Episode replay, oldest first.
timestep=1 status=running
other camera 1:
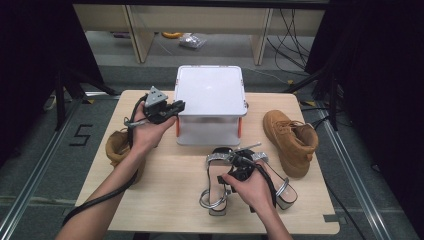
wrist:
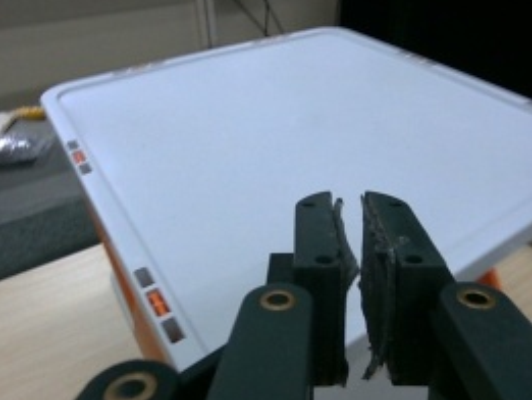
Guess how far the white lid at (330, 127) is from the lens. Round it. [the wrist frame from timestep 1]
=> 0.24 m.
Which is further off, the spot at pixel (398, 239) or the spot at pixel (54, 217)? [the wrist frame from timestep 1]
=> The spot at pixel (54, 217).
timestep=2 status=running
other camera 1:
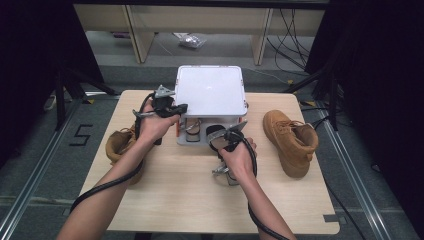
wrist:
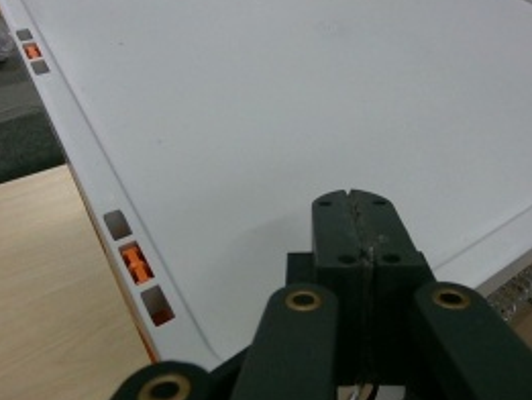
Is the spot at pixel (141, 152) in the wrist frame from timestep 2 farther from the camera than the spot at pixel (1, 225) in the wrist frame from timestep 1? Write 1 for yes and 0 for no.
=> 0
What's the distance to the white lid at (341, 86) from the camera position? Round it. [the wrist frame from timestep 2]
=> 0.17 m.
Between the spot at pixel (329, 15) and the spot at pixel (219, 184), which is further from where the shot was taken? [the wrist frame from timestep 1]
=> The spot at pixel (329, 15).
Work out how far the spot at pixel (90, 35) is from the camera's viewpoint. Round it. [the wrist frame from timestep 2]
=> 0.18 m.
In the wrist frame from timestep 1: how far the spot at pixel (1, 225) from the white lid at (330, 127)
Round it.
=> 1.51 m.
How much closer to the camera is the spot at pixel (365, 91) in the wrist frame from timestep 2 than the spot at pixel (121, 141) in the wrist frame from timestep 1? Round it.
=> 0.08 m.
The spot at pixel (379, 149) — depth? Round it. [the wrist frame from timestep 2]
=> 0.14 m.
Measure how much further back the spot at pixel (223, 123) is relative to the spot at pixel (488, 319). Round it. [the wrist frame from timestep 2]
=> 0.09 m.
